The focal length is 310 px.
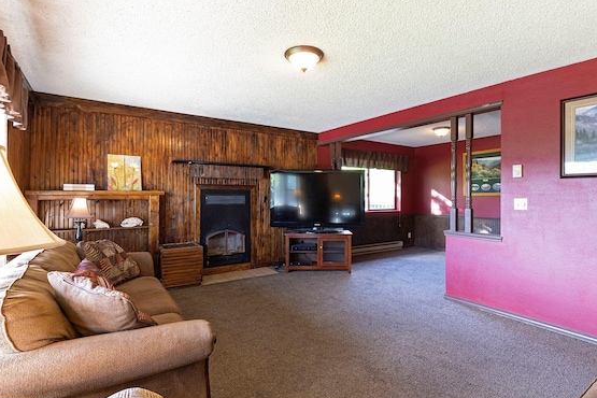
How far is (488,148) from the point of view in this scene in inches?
240

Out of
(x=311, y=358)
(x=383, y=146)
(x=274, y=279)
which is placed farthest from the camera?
(x=383, y=146)

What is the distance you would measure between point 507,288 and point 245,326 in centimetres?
268

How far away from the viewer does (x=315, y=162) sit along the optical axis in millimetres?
6064

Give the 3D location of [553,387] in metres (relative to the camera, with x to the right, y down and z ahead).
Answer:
(1.63, 1.20, 1.97)

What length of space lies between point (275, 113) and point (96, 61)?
2.32 meters

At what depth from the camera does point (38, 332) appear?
125cm

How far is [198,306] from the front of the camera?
352 centimetres

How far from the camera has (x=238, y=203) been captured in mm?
5186

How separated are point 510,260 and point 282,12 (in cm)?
316

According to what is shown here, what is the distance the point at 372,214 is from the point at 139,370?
245 inches

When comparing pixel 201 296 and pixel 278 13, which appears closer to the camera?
pixel 278 13

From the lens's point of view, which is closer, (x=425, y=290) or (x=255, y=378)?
(x=255, y=378)

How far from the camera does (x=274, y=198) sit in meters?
5.22

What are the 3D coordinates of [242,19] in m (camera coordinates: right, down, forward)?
(-0.38, -1.23, 2.09)

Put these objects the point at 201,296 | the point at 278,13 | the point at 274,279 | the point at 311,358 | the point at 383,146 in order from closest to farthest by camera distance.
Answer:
the point at 278,13
the point at 311,358
the point at 201,296
the point at 274,279
the point at 383,146

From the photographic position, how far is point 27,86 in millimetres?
3486

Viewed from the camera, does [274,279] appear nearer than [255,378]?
No

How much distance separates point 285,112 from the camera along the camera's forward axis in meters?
4.52

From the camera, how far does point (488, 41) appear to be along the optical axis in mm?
2329

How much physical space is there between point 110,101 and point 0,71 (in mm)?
2327

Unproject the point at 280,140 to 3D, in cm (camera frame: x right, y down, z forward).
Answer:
(-33, -108, 562)

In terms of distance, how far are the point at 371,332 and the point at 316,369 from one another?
78 centimetres
